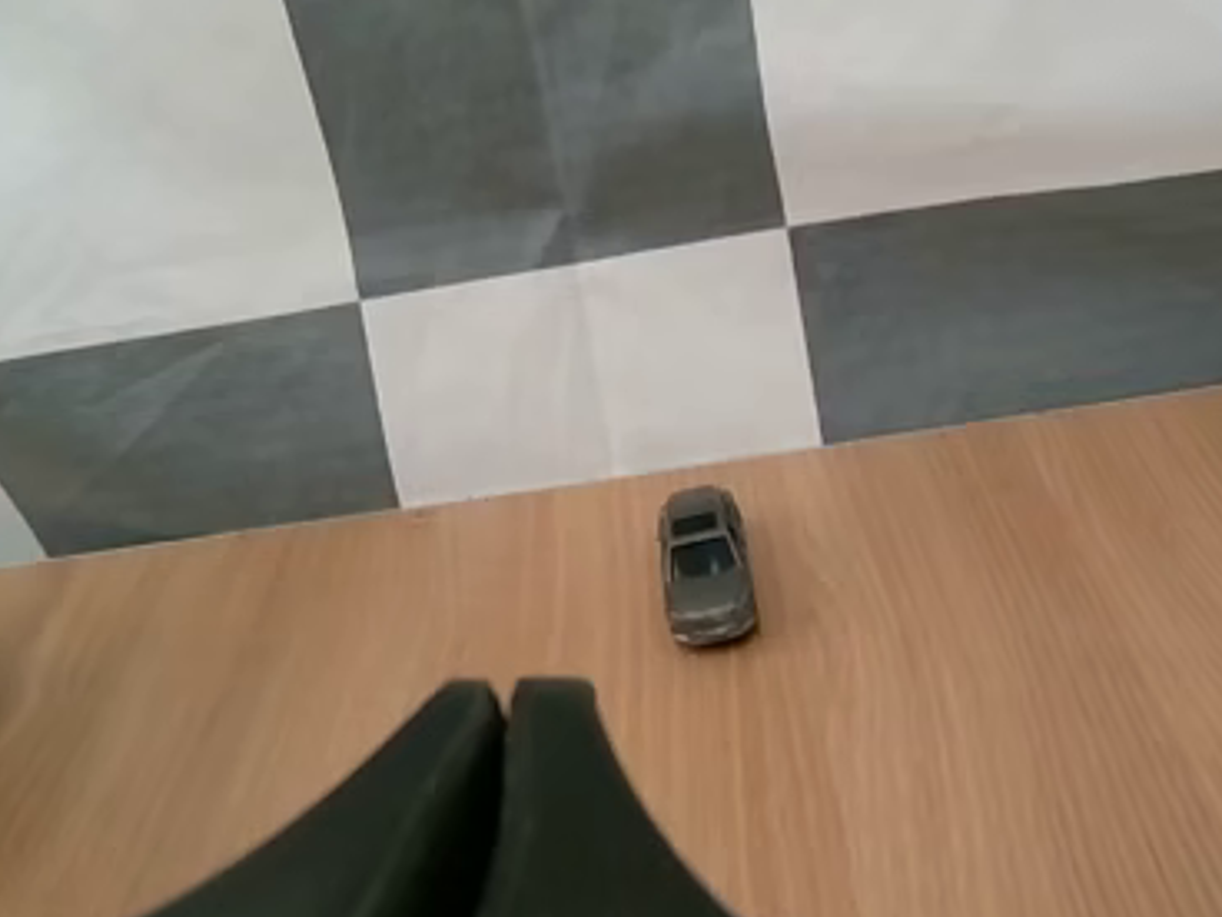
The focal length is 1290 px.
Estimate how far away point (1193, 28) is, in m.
0.407
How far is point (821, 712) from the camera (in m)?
0.341
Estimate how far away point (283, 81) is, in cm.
44.3
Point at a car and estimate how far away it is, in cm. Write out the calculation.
Position in the image: (708, 599)
Edges: (663, 573), (748, 560)
Apparent span = √((748 − 663)² + (573 − 560)²) = 86 px
Physical span ≈ 2.5 cm
Depth = focal length × physical span ÷ apparent span = 1290 × 2.5 ÷ 86 = 37.5 cm
